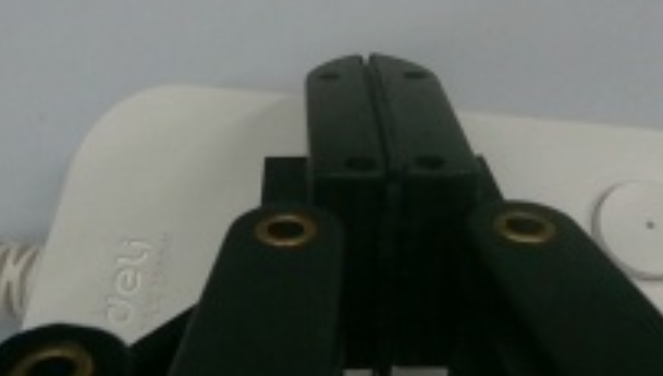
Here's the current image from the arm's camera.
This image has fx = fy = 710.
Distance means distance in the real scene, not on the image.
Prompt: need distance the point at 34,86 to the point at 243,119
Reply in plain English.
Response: About 68 mm, straight-line.

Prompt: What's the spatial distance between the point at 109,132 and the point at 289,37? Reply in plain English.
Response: Close to 56 mm.

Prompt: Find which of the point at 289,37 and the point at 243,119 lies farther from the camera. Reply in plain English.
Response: the point at 289,37

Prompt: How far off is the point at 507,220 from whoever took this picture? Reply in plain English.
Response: That's 73 mm.

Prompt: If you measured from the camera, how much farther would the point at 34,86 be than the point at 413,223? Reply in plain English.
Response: That's about 80 mm.

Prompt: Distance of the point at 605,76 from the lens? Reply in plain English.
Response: 149 mm or so.

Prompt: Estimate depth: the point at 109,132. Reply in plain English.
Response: The point at 109,132 sits about 116 mm away.

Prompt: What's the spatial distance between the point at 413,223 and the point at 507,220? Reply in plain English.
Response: About 10 mm, straight-line.

